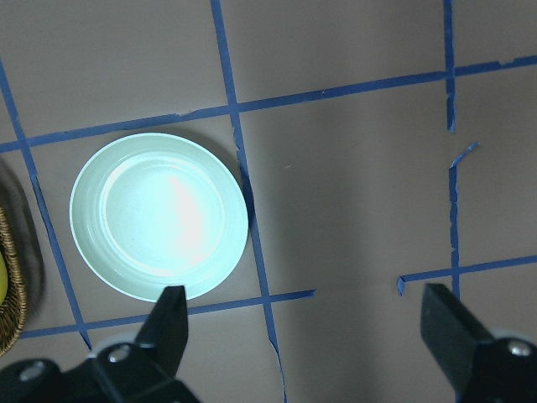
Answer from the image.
fingers to the pale mint plate seen at [160, 217] forward along the approach axis ... 0.291 metres
fingertip-to-pale mint plate seen at [160, 217] lateral offset ... left: 0.151 metres
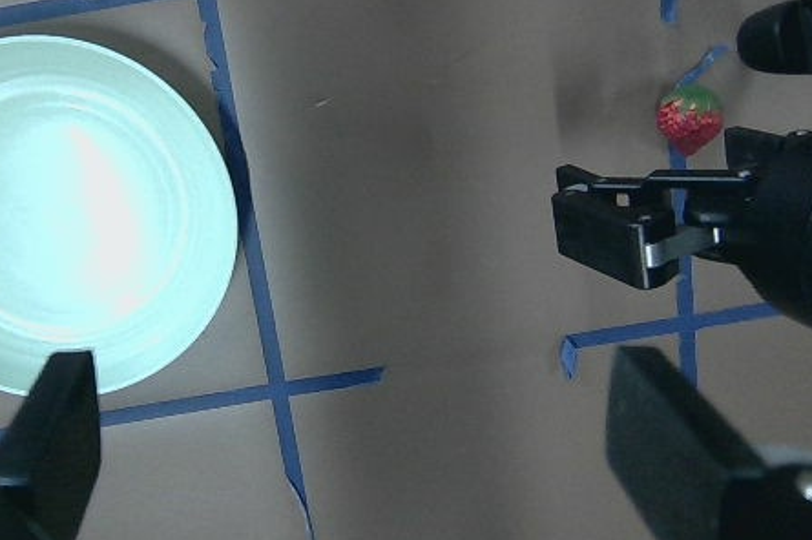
fingers to the plate seen at [48, 212] forward along the approach axis ... 0.297 metres
fingertip-to-plate seen at [48, 212] lateral offset ... left: 0.149 metres
